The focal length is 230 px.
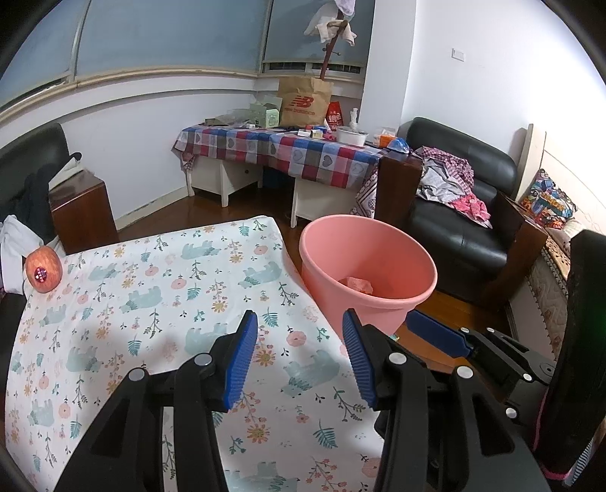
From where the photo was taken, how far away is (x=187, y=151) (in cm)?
135.3

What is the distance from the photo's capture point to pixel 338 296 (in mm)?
281

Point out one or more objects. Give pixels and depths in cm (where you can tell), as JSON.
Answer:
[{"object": "apple", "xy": [43, 273]}, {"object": "floral-cloth worktop", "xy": [158, 302], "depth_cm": 26.8}, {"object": "crumpled pinkish wrapper", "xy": [358, 285]}]

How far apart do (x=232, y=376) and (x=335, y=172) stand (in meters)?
1.081

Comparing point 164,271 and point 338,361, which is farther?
point 164,271

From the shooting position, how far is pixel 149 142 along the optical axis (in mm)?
1120

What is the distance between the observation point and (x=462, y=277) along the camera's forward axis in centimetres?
92.3

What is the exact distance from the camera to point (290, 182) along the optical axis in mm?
1825

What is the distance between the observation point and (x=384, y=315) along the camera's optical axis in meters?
0.280

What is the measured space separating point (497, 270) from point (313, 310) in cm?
105.5

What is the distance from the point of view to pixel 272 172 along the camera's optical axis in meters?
1.774

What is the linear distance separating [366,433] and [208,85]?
6.237 ft

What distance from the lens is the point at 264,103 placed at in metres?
1.255

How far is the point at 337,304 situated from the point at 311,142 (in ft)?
3.122

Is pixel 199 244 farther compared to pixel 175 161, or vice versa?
pixel 175 161

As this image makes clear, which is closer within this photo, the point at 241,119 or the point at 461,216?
the point at 461,216

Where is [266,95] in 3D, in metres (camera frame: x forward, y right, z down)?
(1.700, -0.309, -1.440)

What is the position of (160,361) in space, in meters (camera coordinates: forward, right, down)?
(0.205, -0.155, 0.116)
